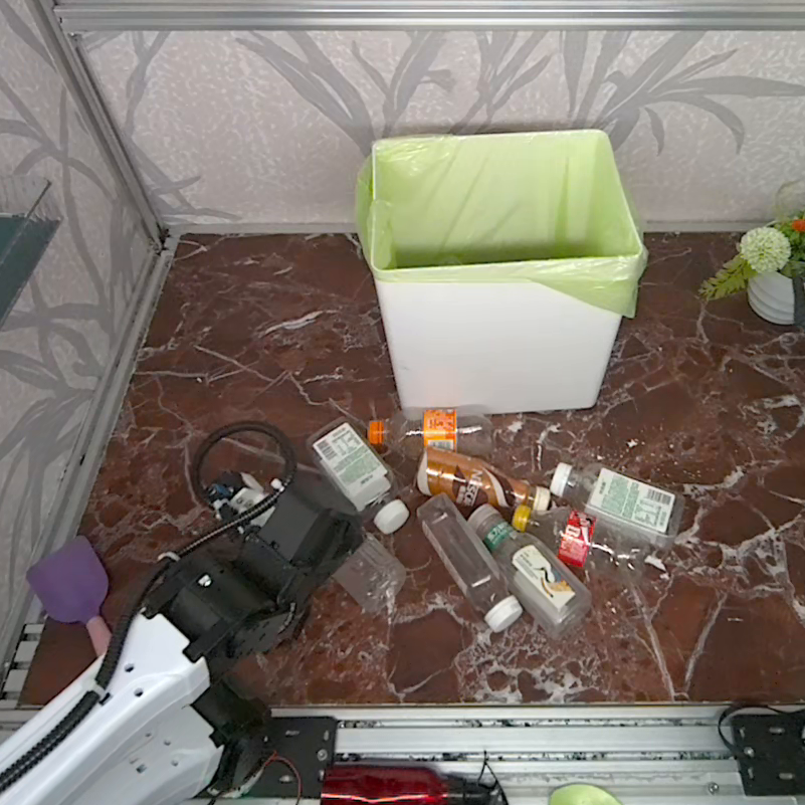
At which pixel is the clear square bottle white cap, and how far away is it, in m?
(467, 561), 0.814 m
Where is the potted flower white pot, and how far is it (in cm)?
(774, 264), 100.3 cm
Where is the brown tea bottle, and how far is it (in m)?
(441, 472), 0.894 m
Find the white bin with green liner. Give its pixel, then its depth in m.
(509, 265), 0.768 m
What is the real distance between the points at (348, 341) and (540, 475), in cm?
34.9
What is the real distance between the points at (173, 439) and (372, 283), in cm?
41.3
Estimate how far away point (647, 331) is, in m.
1.114
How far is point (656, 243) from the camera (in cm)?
123.9
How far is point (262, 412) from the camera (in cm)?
102.1
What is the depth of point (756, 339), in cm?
110.6
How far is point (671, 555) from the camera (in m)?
0.892
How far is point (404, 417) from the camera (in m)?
0.988
